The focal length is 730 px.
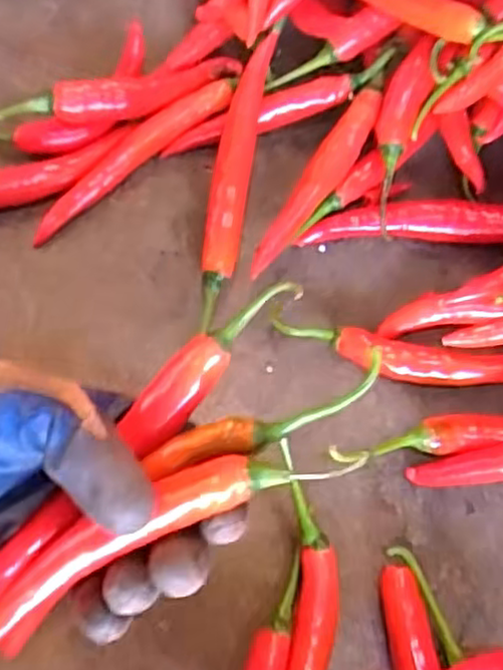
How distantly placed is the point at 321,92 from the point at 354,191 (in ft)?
0.199

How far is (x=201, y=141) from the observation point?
1.394 feet

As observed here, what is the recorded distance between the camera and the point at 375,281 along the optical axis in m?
0.400

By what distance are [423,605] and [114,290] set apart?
0.732 ft

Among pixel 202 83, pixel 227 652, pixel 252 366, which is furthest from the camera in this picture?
pixel 202 83

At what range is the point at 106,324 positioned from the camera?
0.398 meters

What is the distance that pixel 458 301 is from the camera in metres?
0.369

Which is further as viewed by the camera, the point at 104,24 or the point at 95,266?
the point at 104,24

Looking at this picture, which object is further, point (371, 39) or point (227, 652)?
point (371, 39)

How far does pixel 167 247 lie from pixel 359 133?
4.91 inches

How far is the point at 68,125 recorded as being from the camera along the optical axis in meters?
0.411

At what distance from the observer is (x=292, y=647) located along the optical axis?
0.327 meters

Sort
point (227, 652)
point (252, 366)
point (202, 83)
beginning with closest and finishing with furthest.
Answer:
point (227, 652), point (252, 366), point (202, 83)

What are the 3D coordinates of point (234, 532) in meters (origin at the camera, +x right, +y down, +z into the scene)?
(-0.006, 0.073, 0.274)

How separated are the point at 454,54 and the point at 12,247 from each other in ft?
0.868

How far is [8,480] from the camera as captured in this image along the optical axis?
11.69 inches

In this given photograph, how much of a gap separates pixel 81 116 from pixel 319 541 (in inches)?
10.29

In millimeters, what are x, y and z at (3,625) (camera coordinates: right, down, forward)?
(-88, 103, 272)

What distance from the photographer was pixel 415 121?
380 millimetres

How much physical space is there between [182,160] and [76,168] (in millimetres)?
60

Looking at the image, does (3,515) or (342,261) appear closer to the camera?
(3,515)

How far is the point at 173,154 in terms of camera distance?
0.429 metres

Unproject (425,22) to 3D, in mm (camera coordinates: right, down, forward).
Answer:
(94, -170, 382)
